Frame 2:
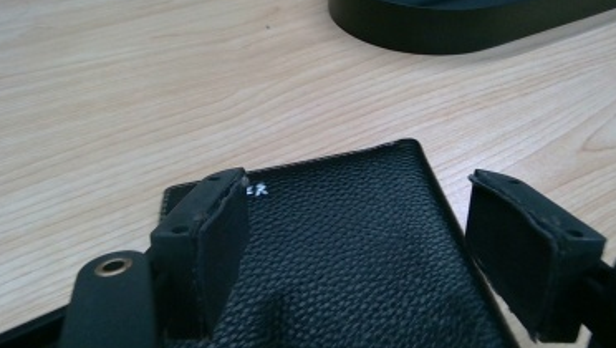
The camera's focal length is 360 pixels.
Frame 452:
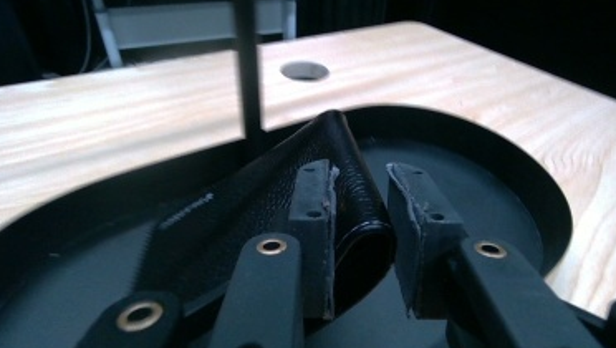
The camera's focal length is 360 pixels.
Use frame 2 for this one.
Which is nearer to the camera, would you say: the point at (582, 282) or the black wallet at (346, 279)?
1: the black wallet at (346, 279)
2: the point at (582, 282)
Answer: 2
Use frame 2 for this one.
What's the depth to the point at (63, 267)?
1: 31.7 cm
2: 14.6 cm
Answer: 2
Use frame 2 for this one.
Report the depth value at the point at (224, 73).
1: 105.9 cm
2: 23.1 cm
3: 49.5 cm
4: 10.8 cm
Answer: 2
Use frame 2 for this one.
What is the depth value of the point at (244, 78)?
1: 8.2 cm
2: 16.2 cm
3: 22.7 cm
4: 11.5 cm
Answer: 3
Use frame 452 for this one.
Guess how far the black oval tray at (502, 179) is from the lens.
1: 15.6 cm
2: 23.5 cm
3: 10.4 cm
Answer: 2
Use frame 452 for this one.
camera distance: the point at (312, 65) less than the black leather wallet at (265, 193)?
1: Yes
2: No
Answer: 2
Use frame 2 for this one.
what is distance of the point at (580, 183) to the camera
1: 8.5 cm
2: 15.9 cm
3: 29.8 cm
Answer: 2
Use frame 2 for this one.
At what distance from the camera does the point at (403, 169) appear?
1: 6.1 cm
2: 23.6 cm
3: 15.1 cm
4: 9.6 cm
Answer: 3
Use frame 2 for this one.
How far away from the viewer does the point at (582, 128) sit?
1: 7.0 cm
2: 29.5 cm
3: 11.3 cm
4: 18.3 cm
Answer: 4
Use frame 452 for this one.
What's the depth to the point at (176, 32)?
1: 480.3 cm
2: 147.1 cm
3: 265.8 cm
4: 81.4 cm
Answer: 2
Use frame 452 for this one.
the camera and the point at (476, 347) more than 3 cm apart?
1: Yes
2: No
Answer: 1
